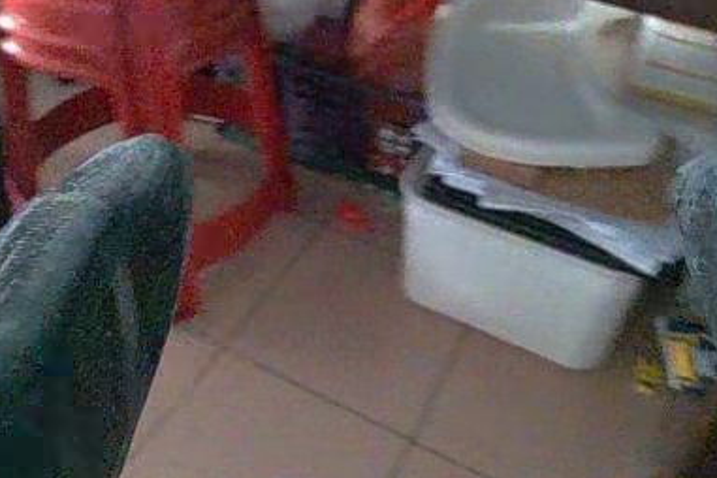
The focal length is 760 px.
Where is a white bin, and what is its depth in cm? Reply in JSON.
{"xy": [556, 303], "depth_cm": 93.0}
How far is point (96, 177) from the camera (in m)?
0.08
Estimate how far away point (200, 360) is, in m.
0.98
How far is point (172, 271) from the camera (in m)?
0.09
